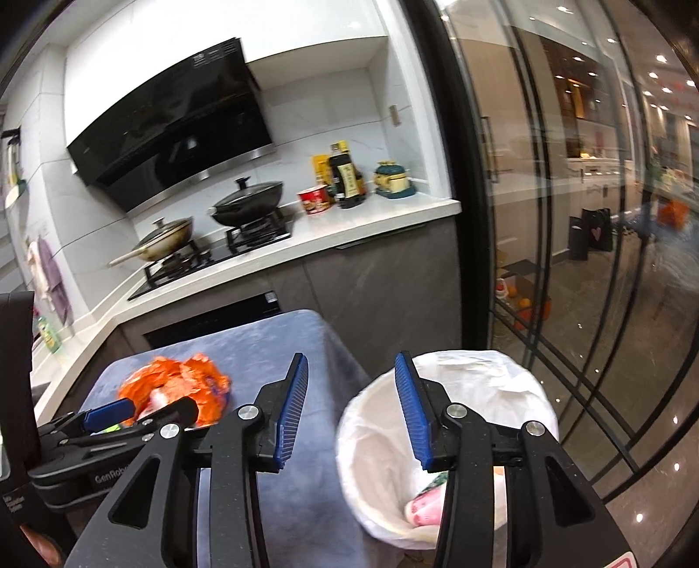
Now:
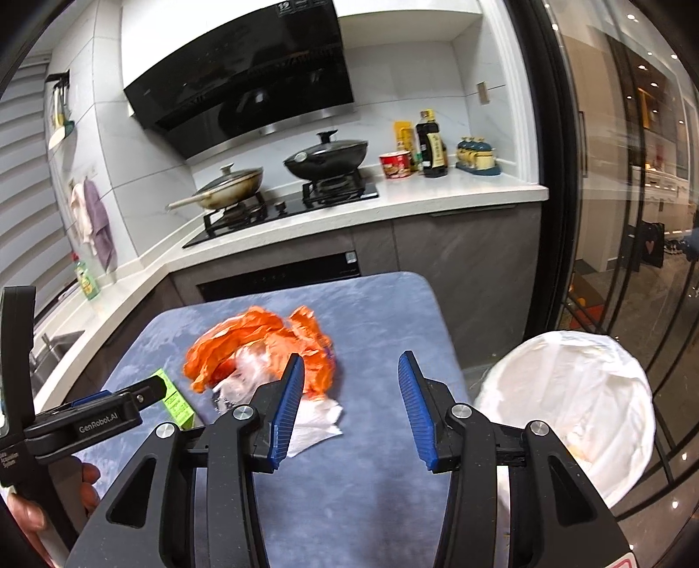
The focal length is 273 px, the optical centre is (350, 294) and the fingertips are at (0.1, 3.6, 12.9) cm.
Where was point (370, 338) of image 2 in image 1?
[259, 375]
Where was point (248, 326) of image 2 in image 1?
[155, 372]
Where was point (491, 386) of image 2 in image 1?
[353, 413]
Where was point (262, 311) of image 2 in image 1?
[164, 359]
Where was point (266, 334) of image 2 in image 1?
[168, 377]
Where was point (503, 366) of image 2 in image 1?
[365, 394]
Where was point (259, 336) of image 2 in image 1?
[164, 380]
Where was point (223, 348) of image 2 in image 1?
[141, 390]
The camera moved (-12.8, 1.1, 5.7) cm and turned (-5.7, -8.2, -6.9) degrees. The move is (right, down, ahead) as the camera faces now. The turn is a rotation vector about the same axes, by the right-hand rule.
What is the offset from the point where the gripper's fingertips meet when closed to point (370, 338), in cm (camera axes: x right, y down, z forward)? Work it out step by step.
Same point in image 1: (259, 375)
Lens distortion: too large to triangulate
Depth by eye: about 38.8 cm
Right of the camera: about 2.8 cm
Down from the camera: about 6.4 cm
From the fingertips = (right, down, depth) - fingertips = (2.8, 6.4, 38.8) - (0.1, 3.6, 12.9) = (2.7, 2.8, 25.9) cm
Is that point where the fingertips would close? no
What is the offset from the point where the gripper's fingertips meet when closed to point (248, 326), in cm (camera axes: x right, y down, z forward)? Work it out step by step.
Same point in image 1: (155, 372)
Lens distortion: too large to triangulate
Depth by eye: about 29.8 cm
Right of the camera: about -11.8 cm
Down from the camera: about 3.7 cm
From the fingertips = (right, down, depth) - fingertips = (-11.8, 3.7, 29.8) - (0.1, 3.6, 12.9) = (-11.9, 0.1, 16.9) cm
Is that point where the fingertips would close? no
